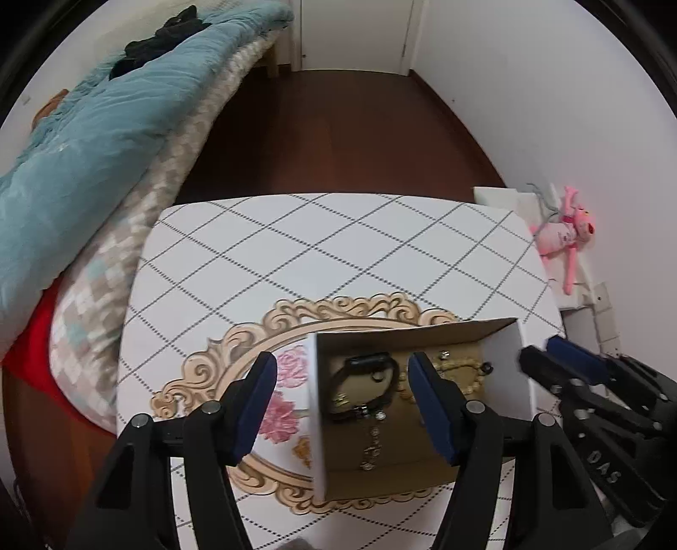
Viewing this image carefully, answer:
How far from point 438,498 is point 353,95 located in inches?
70.77

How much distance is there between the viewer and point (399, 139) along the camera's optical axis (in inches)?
43.34

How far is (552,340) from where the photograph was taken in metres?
0.136

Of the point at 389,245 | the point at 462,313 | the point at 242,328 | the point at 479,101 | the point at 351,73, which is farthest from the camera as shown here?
the point at 351,73

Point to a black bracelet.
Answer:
(365,391)

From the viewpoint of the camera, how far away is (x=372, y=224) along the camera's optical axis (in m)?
0.301

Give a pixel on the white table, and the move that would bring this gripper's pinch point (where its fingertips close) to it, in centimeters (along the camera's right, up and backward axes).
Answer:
[296, 254], offset (-4.7, 7.1, -14.7)

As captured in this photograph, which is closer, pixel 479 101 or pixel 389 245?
pixel 389 245

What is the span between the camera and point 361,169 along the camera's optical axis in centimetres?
98.2

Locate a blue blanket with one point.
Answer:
(85, 140)

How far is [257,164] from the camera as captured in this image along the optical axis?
3.163 ft

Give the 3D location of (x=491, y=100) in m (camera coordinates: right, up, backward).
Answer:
(0.705, 0.876, -0.818)

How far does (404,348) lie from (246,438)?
17.8 centimetres

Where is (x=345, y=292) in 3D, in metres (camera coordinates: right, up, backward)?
(0.005, -0.004, -0.263)

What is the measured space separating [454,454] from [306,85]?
1917mm

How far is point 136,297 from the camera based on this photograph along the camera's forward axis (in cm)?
24.1

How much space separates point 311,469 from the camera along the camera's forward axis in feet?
0.621

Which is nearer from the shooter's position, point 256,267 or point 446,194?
point 256,267

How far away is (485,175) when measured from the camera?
1031 millimetres

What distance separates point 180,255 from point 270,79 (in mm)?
1893
